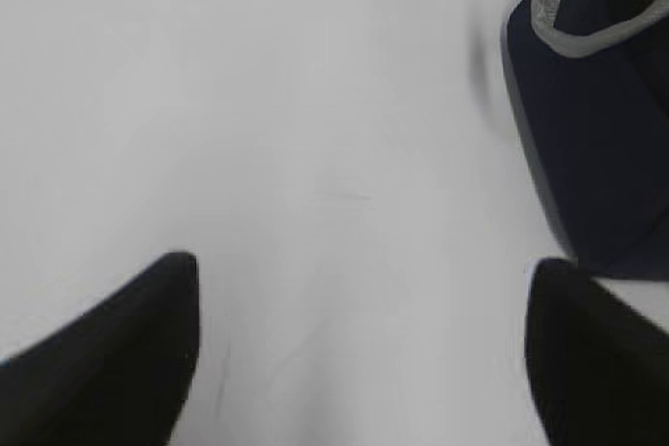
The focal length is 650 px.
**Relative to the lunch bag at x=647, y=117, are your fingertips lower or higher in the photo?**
The fingertips are lower in the photo.

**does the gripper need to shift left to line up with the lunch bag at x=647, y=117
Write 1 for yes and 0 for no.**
0

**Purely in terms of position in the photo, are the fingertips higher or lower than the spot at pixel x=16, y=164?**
The fingertips are lower in the photo.

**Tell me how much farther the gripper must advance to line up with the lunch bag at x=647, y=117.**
Around 8.7 in forward.

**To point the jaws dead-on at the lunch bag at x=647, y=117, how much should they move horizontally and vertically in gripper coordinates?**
Move 5.8 in right and 1.4 in down.

